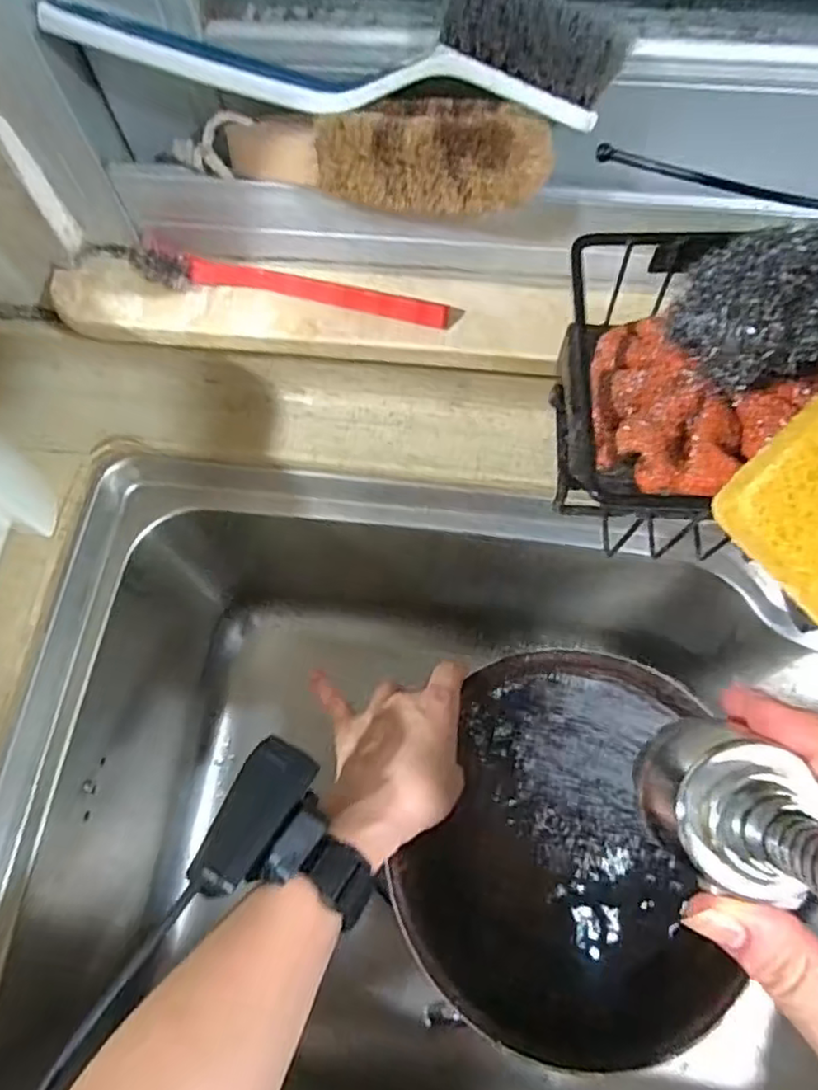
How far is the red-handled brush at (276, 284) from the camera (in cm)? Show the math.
Edges: (80, 255), (458, 320)
Real size across the line of sight ≈ 20.3 cm
Size in the image = √((458 - 80)² + (320 - 255)²) = 384 px
Focal length ≈ 660 px
Distance from the camera = focal length · real size / size in the image = 660 · 20.3 / 384 = 34.9 cm
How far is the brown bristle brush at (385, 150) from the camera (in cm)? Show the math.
Edges: (172, 150), (553, 150)
Real size across the line of sight ≈ 17.6 cm
Size in the image = 553 - 172 = 381 px
Distance from the camera = focal length · real size / size in the image = 660 · 17.6 / 381 = 30.5 cm
